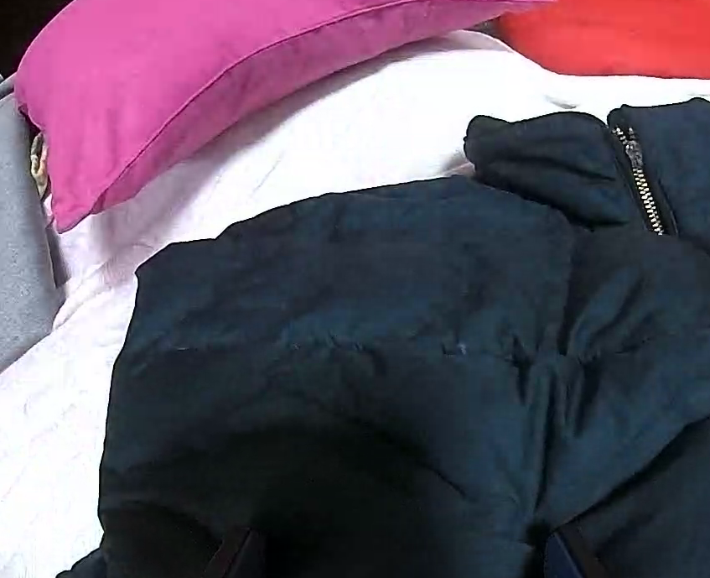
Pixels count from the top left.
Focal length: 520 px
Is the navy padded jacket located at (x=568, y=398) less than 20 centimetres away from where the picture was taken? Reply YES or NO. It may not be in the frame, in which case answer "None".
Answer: YES
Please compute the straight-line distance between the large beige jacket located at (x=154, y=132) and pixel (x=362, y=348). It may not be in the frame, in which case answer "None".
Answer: None
